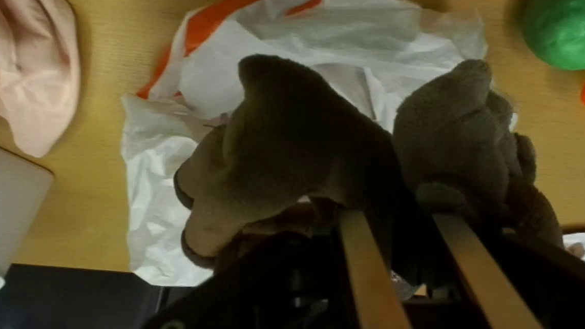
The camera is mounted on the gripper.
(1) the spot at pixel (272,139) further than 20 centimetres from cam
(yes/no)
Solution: no
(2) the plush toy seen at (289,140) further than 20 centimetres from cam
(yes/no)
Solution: no
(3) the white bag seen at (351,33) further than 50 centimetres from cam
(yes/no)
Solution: no
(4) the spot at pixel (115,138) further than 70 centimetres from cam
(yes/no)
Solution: no
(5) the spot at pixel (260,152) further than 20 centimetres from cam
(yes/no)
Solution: no
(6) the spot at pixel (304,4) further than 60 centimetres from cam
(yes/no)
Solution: no
